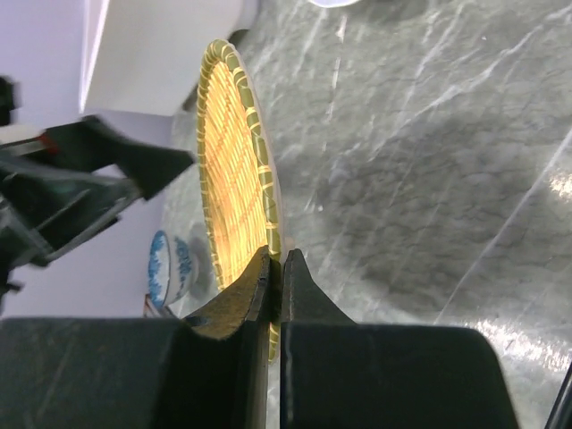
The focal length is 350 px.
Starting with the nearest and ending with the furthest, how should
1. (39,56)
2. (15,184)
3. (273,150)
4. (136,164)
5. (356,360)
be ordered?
(356,360)
(15,184)
(136,164)
(273,150)
(39,56)

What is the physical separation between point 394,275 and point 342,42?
209 mm

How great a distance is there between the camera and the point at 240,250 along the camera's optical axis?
23.6 cm

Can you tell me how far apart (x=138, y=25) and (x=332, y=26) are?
24.6 centimetres

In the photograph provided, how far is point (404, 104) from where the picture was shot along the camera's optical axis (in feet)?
0.832

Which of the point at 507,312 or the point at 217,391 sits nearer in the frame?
the point at 217,391

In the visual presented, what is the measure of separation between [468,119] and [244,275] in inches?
7.03

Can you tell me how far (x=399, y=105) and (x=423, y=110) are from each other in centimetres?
2.2

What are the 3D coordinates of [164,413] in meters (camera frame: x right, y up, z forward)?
(-0.011, -0.018, 0.031)

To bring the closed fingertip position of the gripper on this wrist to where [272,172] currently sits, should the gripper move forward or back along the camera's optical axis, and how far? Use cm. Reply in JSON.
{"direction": "back", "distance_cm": 2.5}

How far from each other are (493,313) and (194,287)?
0.465 m

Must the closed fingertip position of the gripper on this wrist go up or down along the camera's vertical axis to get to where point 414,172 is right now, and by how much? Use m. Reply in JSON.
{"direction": "up", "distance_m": 0.046}

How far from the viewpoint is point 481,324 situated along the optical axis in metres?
0.199

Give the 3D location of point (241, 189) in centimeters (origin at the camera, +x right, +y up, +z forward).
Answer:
(-3.2, 1.5, 22.3)

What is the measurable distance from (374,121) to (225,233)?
145mm

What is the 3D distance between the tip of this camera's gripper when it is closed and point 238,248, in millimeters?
98

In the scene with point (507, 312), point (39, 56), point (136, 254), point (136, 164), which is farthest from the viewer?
point (136, 254)

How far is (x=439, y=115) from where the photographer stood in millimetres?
230

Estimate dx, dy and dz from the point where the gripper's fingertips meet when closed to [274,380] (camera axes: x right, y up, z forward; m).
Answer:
(0.002, -0.008, -0.094)

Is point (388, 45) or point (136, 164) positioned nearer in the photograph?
point (388, 45)

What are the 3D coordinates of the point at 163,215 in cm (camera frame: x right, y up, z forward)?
(-27.2, -0.7, 73.7)

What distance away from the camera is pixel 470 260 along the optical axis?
0.676ft

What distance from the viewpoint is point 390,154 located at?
0.855ft

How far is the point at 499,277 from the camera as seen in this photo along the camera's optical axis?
0.193 meters

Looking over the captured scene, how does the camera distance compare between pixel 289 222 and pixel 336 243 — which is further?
pixel 289 222

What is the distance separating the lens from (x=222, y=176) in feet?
0.821

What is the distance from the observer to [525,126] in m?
0.187
